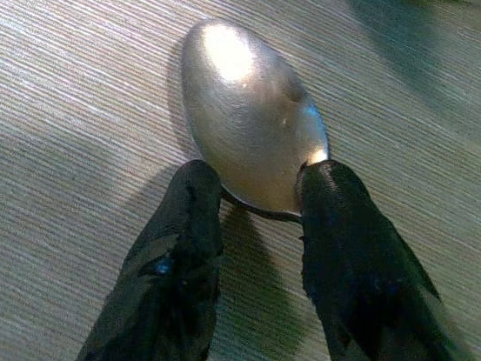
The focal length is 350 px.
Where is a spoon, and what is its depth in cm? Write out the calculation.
Pixel: (256, 125)
Opposite edges: (193, 27), (293, 185)
Span in pixels = √((293 − 193)² + (185 − 27)²) = 187 px
Physical span ≈ 6.0 cm
Distance = focal length × physical span ÷ span in pixels = 350 × 6.0 ÷ 187 = 11.2 cm
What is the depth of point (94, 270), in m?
0.095
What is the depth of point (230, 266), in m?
0.098
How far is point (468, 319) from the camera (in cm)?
10.2
